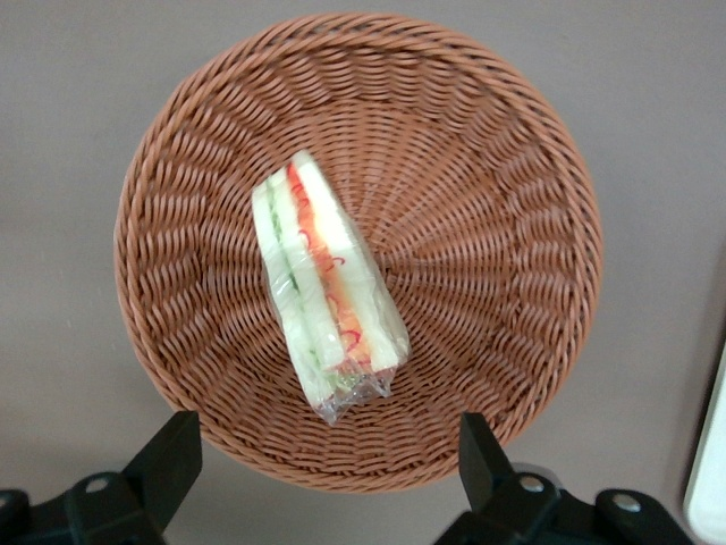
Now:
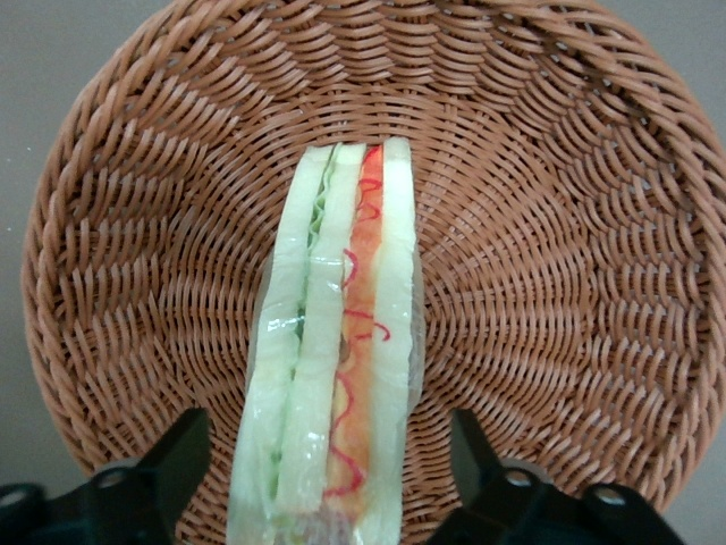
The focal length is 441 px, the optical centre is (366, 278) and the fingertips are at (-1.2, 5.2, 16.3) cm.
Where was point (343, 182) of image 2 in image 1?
[281, 195]
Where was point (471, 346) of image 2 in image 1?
[430, 275]
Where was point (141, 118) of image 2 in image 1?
[151, 229]
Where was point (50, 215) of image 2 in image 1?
[134, 311]
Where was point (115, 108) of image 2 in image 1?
[135, 231]
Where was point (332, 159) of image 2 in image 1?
[269, 186]
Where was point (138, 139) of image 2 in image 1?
[156, 242]
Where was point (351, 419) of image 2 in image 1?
[342, 311]
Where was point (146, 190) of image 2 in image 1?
[177, 270]
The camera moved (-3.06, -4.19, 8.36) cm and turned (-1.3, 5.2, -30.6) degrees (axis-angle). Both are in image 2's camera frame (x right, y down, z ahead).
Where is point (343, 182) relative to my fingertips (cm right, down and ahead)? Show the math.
In image 1: (281, 195)
Lens distortion: small
Without the rotation = (281, 195) rotated by (1.3, -5.2, 30.6) degrees = (298, 141)
Shift in x = 298 − 343 = -45 px
Pixels from centre = 298 − 366 = -68 px
Depth = (focal length × move right − pixels from centre × move ahead) ÷ shift = (441 × (-3.06) − (-68) × 8.36) ÷ (-45) = (-1349.46 − (-568.48)) ÷ (-45) = -780.98 ÷ (-45) = 17.4 cm
Right of the camera = (x − centre x) × depth ÷ focal length = (343 − 366) × 17.4 ÷ 441 = -0.9 cm
Down from the camera = (y − centre y) × depth ÷ focal length = (182 − 278) × 17.4 ÷ 441 = -3.8 cm
From the fingertips = (right, down, depth) − fingertips = (-0.9, -3.8, 17.4) − (-1.2, 5.2, 16.3) = (0.3, -9.0, 1.1) cm
Between the fingers? no
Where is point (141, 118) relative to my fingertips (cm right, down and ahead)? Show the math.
In image 1: (151, 229)
Lens distortion: small
Without the rotation = (151, 229) rotated by (1.3, -5.2, 30.6) degrees = (161, 98)
Shift in x = 161 − 141 = 20 px
Pixels from centre = 161 − 366 = -205 px
Depth = (focal length × move right − pixels from centre × move ahead) ÷ shift = (441 × (-3.06) − (-205) × 8.36) ÷ 20 = (-1349.46 − (-1713.8)) ÷ 20 = 364.34 ÷ 20 = 18.2 cm
Right of the camera = (x − centre x) × depth ÷ focal length = (141 − 366) × 18.2 ÷ 441 = -9.3 cm
Down from the camera = (y − centre y) × depth ÷ focal length = (118 − 278) × 18.2 ÷ 441 = -6.6 cm
From the fingertips = (right, down, depth) − fingertips = (-9.3, -6.6, 18.2) − (-1.2, 5.2, 16.3) = (-8.1, -11.8, 1.9) cm
Between the fingers? no
